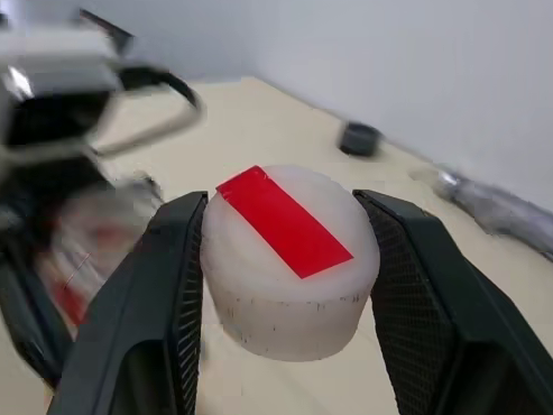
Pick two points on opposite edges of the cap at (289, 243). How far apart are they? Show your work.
True size ~ 4.0 cm
Opposite edges: (289, 166), (289, 360)
Apparent size = 360 - 166 = 194 px
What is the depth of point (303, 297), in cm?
7.6
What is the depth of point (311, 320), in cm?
7.8
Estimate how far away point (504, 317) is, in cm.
6.2
